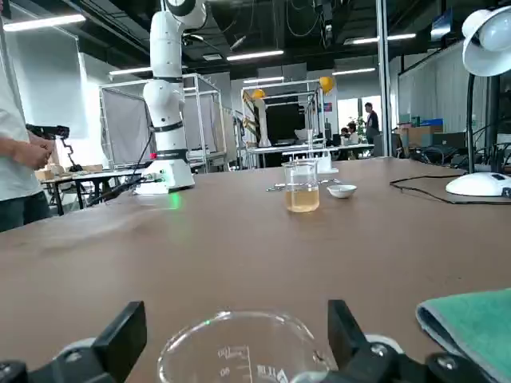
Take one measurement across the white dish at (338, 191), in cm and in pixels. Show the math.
True size ≈ 5.6 cm
Opposite edges: (329, 191), (354, 191)
Size in the image = 354 − 329 = 25 px
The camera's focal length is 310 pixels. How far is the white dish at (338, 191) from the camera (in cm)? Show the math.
Depth = focal length × true size / size in the image = 310 × 5.6 / 25 = 69.4 cm
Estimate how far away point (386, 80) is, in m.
1.628
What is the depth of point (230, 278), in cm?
35.0
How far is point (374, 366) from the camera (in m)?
0.101
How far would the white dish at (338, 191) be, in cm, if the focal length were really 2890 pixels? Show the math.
Depth = focal length × true size / size in the image = 2890 × 5.6 / 25 = 647.4 cm
